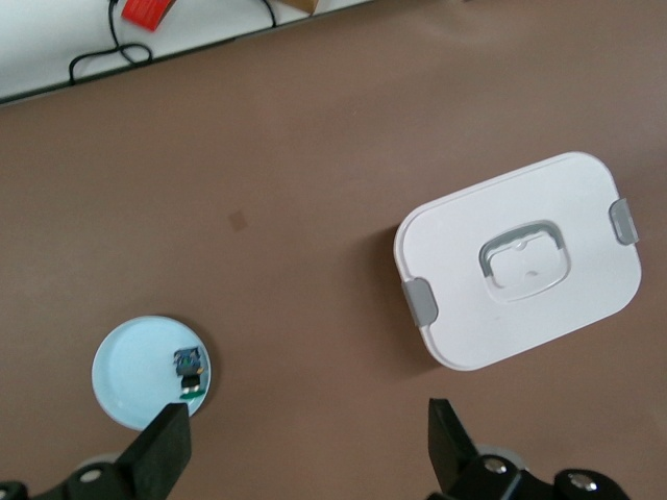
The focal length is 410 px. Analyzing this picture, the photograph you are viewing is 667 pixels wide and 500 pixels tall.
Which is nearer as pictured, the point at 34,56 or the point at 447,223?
the point at 447,223

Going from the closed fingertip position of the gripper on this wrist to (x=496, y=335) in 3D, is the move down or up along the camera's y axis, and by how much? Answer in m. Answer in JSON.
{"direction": "down", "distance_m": 0.049}

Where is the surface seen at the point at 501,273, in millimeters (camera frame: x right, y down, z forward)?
(225, 26, 550)

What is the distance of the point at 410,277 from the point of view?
1.778ft

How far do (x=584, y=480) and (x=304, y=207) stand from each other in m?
0.607

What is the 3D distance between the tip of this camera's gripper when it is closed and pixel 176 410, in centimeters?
5.2

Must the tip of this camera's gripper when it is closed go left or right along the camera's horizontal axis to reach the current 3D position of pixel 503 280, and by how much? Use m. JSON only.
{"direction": "right", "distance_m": 0.239}

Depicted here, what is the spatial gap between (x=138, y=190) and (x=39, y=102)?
8.06 inches

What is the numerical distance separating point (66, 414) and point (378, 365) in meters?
0.519

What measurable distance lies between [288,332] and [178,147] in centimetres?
35.4

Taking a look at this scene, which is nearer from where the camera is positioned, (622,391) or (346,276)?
(346,276)

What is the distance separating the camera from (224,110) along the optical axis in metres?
0.662

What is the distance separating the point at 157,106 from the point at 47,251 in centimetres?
29.3

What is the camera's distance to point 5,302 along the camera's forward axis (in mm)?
640

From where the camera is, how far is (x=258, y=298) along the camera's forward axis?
2.207 ft

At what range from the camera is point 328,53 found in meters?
0.674

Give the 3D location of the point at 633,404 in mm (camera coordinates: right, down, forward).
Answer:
(542, 274, 732)

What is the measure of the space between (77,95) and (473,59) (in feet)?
2.166

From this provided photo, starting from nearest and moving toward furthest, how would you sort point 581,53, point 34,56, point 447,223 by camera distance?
point 447,223
point 34,56
point 581,53

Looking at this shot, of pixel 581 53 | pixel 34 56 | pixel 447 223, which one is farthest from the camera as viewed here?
pixel 581 53

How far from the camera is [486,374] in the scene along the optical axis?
2.321ft

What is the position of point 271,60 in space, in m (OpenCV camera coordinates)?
(-0.108, -0.322, 0.667)

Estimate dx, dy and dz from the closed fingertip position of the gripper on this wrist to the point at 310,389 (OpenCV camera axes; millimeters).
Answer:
(-35, 165, 519)

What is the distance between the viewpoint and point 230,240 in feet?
2.188

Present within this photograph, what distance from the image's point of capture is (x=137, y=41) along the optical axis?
65.0 centimetres

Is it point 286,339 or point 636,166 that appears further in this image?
point 636,166

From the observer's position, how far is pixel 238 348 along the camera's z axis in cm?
67.2
